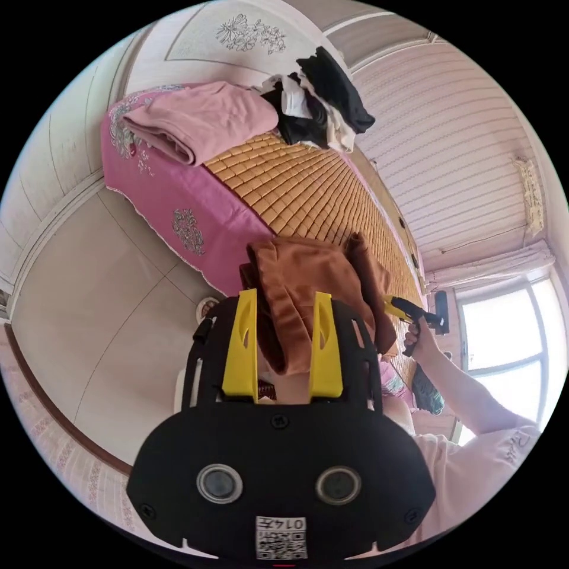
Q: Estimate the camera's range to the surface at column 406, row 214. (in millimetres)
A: 1738
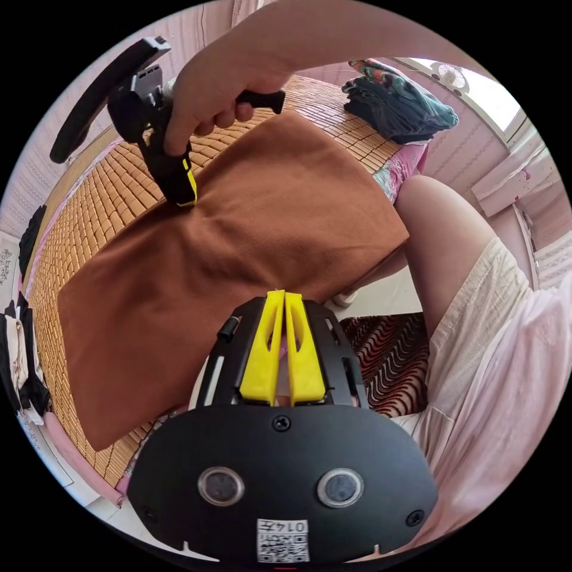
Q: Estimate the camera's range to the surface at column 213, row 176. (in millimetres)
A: 193
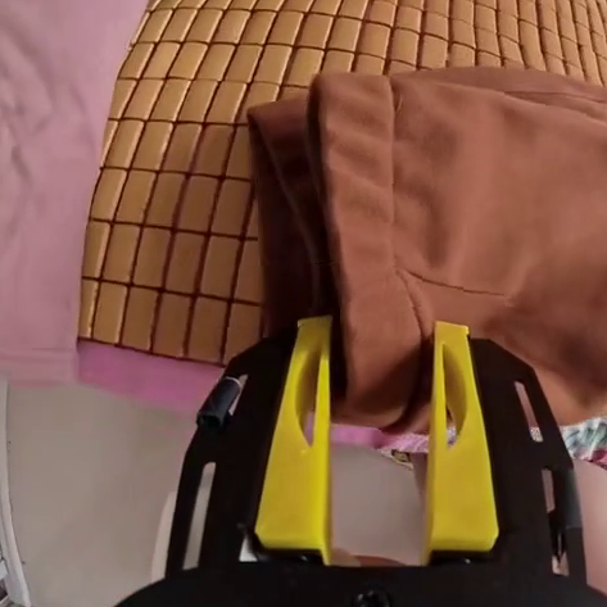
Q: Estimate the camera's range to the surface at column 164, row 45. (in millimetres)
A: 257
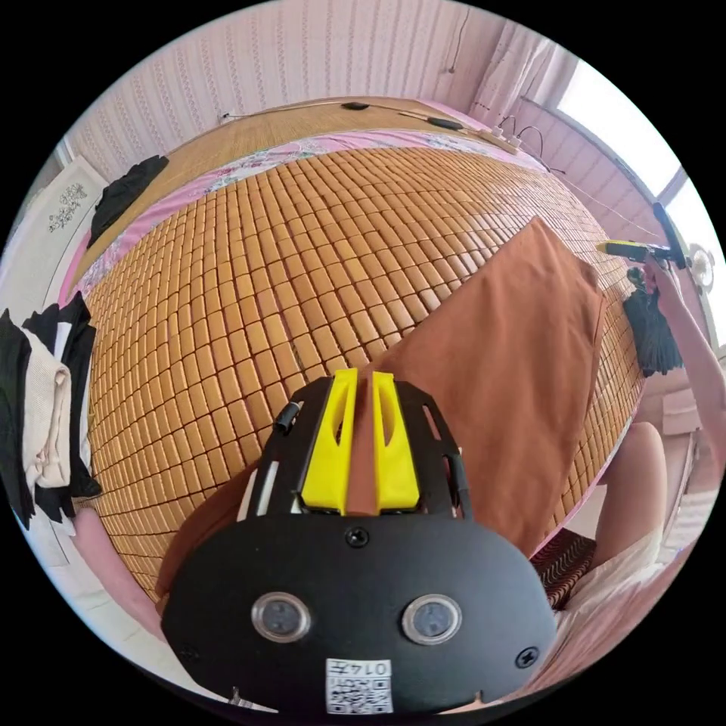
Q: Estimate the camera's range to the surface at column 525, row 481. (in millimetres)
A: 191
